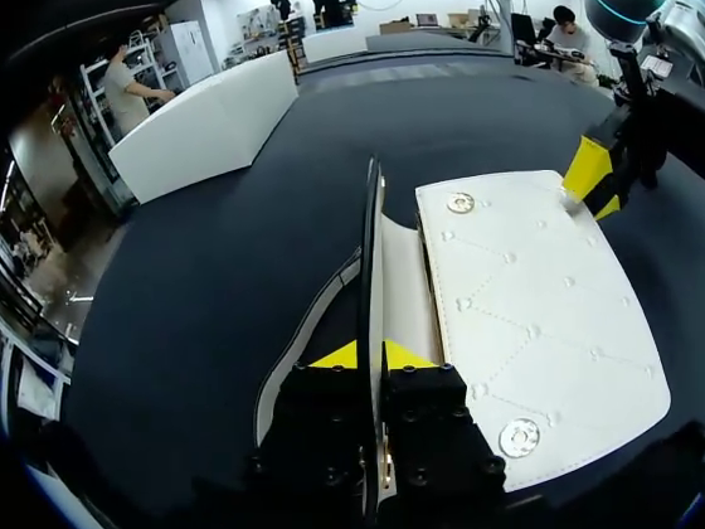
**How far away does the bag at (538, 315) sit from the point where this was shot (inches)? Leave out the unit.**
4.4

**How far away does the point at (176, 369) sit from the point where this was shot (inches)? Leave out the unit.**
7.7

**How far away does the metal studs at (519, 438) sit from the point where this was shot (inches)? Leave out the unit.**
3.2

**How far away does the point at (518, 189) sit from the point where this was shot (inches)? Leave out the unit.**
6.6

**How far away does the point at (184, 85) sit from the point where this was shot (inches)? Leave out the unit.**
107.8

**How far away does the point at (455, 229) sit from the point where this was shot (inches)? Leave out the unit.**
6.3

